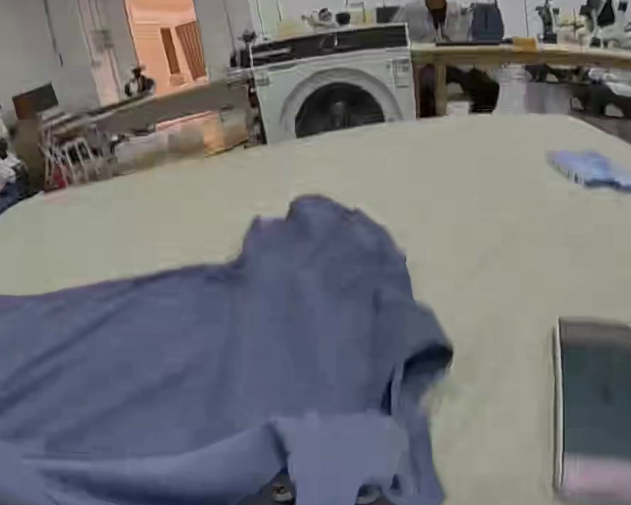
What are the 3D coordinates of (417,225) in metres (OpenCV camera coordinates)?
(0.130, -0.035, 0.507)

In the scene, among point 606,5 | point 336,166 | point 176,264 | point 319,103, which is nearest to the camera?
point 176,264

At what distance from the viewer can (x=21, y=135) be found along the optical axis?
12.701ft

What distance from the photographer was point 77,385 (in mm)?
342

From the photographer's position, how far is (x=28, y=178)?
3233 millimetres

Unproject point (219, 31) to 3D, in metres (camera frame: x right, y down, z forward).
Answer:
(-1.468, -3.440, 5.606)

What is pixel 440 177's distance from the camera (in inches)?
25.28

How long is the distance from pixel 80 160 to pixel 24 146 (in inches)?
29.46

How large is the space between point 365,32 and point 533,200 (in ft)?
3.627

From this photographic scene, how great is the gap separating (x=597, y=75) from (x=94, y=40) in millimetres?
6624

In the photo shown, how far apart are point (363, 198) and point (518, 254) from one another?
25.8 centimetres

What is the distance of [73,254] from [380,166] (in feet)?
1.883

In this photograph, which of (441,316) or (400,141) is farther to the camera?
(400,141)

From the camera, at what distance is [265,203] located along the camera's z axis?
0.662m

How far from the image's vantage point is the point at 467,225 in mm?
492

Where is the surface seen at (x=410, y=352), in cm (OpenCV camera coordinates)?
(7.1, 7.4, 29.1)

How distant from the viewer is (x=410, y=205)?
0.565m

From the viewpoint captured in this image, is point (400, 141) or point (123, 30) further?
point (123, 30)

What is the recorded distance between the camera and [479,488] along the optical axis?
8.17 inches

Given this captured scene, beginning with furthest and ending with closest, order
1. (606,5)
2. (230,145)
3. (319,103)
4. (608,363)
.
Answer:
(606,5) > (230,145) > (319,103) > (608,363)

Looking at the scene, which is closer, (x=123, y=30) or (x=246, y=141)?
(x=246, y=141)

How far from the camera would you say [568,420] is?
22.8 cm

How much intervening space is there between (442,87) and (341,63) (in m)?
0.418
